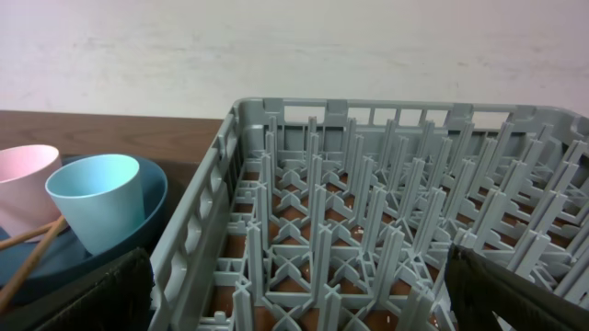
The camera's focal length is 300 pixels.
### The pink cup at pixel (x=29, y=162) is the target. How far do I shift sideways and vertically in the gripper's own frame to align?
left by 27.5 cm, down by 5.5 cm

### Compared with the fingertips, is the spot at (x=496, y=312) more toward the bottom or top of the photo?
bottom

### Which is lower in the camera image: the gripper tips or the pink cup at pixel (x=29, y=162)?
the gripper tips

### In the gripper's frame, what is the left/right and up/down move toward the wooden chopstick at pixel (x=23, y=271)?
left by 20.0 cm, down by 9.3 cm

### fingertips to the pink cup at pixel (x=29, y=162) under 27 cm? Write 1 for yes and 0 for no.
0

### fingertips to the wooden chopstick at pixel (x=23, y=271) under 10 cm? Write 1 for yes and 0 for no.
0

